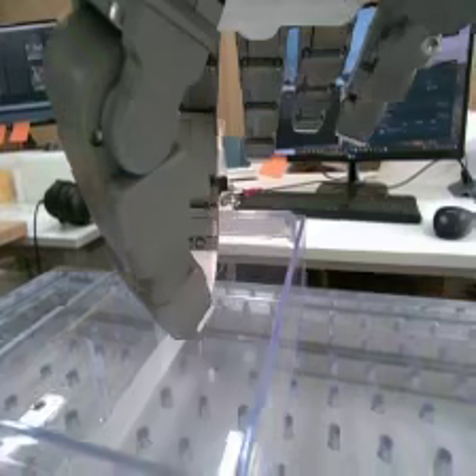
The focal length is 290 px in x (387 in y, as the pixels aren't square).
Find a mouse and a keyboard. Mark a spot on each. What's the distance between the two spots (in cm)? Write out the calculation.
Mouse: at (449, 222), depth ≈ 54.4 cm
Keyboard: at (383, 209), depth ≈ 68.0 cm
Difference in the image plane ≈ 6.5 cm
Depth difference = 68.0 - 54.4 = 13.6 cm
Straight-line distance = sqrt(difference in the image plane^2 + depth difference^2) = sqrt(6.5^2 + 13.6^2) = 15.1 cm
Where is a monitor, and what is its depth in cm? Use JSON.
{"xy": [430, 122], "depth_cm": 76.4}
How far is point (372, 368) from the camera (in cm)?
18.7
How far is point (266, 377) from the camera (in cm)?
8.8
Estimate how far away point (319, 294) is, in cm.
27.2
